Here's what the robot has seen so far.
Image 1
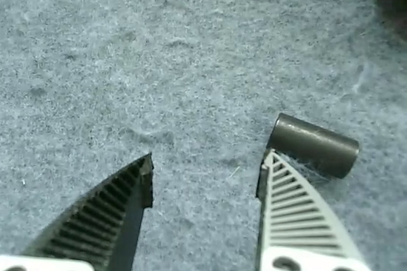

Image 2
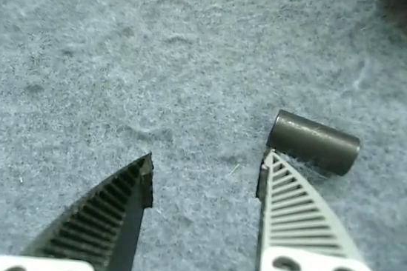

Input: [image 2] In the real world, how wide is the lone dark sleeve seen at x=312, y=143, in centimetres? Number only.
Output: 1.7
